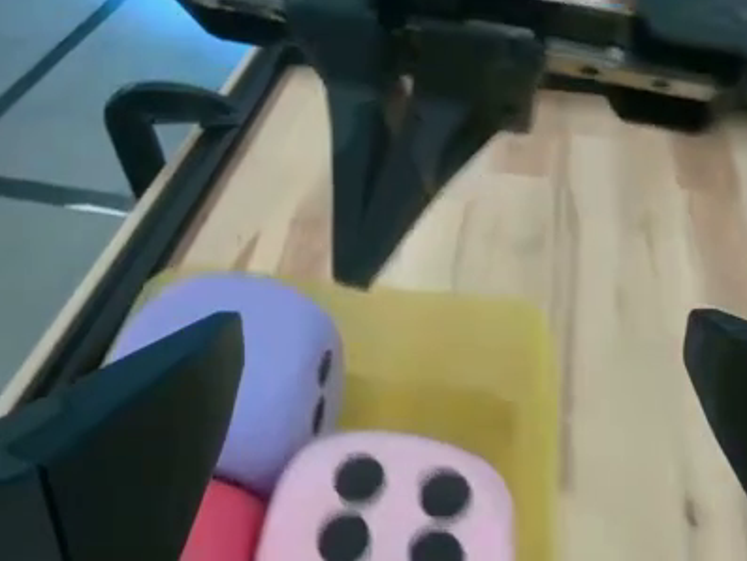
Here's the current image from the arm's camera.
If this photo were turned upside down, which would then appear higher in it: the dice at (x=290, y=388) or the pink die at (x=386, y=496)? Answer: the pink die
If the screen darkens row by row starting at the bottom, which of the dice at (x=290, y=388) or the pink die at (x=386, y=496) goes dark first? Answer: the pink die
